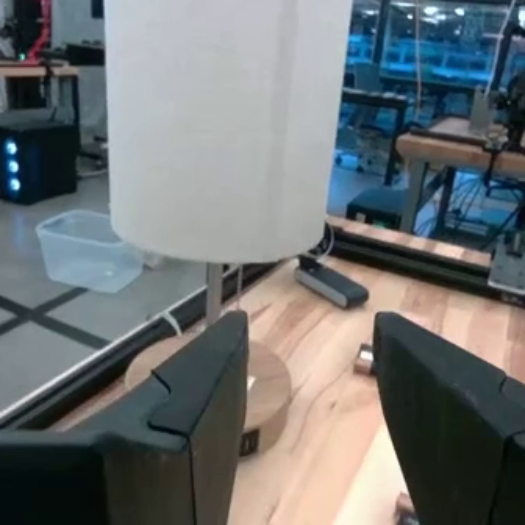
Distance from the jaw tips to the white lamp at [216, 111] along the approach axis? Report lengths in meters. 0.191 m
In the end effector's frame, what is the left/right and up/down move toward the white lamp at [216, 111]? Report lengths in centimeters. left 3.9 cm, up 3.1 cm
